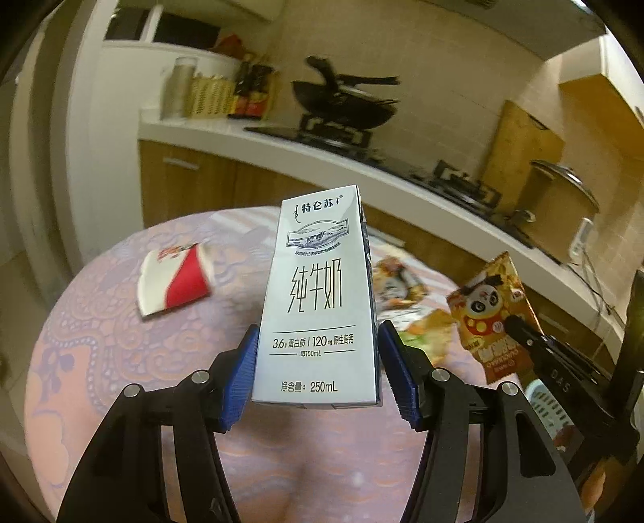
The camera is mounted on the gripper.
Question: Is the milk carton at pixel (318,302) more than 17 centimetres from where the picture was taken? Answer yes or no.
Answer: no

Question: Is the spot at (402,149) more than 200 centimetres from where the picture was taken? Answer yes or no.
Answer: no

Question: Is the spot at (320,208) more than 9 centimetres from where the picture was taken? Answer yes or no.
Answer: yes

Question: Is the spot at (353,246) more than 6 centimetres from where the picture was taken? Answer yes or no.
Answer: yes

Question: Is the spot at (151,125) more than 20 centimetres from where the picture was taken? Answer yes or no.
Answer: yes

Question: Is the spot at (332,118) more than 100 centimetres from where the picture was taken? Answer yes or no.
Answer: no

